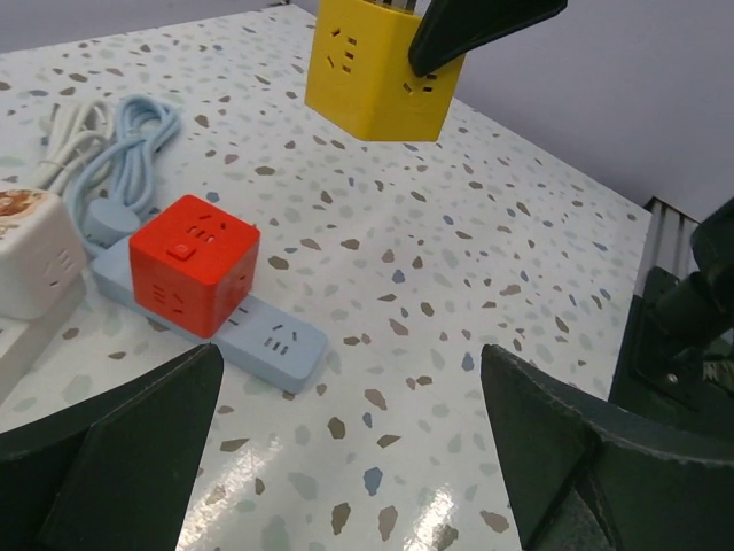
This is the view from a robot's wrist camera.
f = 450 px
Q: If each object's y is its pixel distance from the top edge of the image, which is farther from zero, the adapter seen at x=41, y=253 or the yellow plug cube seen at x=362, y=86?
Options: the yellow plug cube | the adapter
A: the adapter
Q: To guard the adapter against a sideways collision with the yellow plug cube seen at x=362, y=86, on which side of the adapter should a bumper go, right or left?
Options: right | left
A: right
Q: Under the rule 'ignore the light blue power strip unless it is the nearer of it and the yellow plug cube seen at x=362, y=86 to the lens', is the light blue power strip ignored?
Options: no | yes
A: yes
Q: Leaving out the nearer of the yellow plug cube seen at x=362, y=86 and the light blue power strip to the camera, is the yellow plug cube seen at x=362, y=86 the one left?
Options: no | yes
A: no
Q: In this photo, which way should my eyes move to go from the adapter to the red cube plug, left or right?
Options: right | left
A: right
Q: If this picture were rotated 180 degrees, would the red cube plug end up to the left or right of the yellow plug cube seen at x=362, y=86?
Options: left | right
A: right
